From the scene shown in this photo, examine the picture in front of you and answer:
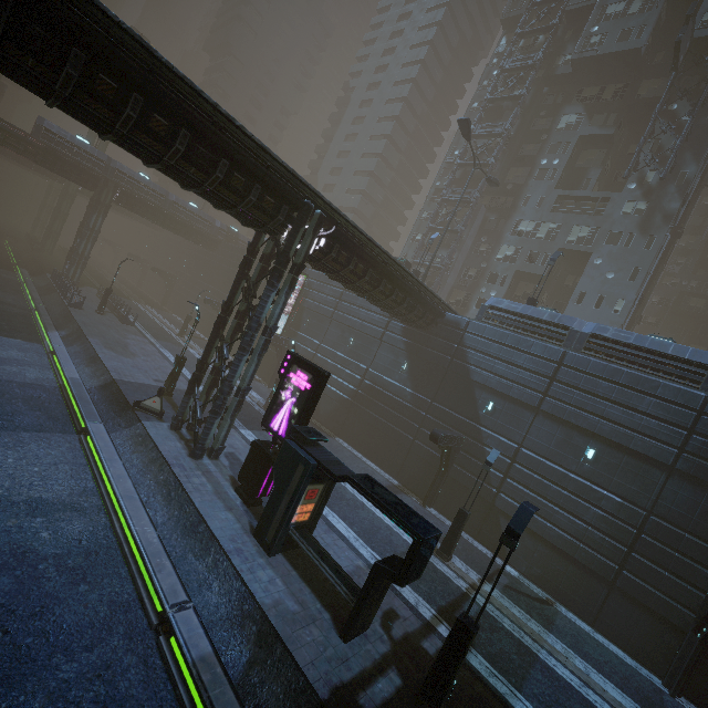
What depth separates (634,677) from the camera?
14109mm

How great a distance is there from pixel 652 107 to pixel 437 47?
34.6 metres

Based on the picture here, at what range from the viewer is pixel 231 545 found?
1132cm

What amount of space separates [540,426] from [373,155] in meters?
50.2

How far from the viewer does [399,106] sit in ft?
175

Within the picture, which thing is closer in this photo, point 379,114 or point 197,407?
point 197,407

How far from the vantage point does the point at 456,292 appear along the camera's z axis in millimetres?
40531

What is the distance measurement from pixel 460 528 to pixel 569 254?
31.1 m

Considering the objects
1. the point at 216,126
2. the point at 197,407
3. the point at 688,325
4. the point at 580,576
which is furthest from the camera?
the point at 688,325

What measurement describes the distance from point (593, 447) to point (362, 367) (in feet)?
51.3

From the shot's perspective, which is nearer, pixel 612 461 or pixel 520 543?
pixel 612 461

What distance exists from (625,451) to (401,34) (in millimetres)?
70413

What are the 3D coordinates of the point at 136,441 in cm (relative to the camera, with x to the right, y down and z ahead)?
(-961, 389, 1566)

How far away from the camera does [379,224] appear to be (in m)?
58.4

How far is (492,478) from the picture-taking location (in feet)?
66.8

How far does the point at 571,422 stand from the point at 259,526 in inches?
642

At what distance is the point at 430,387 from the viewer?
24234 mm

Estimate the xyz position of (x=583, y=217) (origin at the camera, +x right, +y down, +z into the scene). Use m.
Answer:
(22.15, -13.18, 34.16)

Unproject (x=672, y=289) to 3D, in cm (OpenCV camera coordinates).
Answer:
(4363, -888, 4856)

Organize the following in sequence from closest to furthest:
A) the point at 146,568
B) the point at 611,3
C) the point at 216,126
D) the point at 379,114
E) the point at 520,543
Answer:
the point at 146,568
the point at 216,126
the point at 520,543
the point at 611,3
the point at 379,114

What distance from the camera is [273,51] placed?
220 feet

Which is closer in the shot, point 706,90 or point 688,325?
point 706,90

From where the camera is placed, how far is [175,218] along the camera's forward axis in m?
42.3
